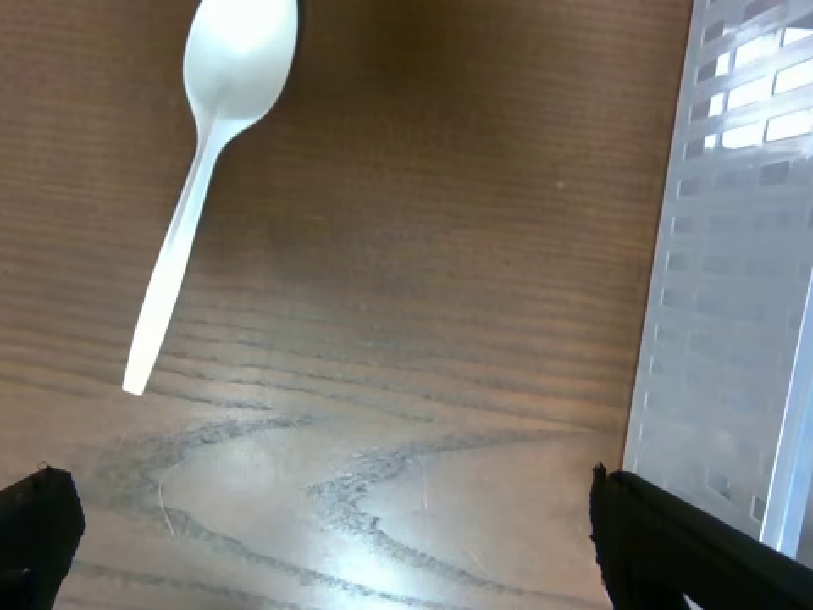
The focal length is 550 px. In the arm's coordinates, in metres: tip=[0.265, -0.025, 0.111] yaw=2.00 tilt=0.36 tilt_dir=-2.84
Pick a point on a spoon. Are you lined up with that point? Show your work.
Spoon: at (241, 44)
Going straight down, the gripper lands at: (312, 359)
Gap right in the image: about -0.027 m
Gap up in the image: about 0.117 m
Image right, in the arm's axes = (cos(yaw), sin(yaw)) = (cos(2.00), sin(2.00)) = (-0.416, 0.909)
Image up, in the arm's axes = (-sin(yaw), cos(yaw)) = (-0.909, -0.416)
Move = gap right * image right + gap up * image up = -0.027 * (-0.416, 0.909) + 0.117 * (-0.909, -0.416) = (-0.095, -0.073) m
Target = tip + move = (0.265, -0.025) + (-0.095, -0.073) = (0.170, -0.098) m
Length of the move = sqrt((-0.095)^2 + (-0.073)^2) = 0.120 m
Lined up (within 0.02 m)? 0.120 >= 0.02, so no
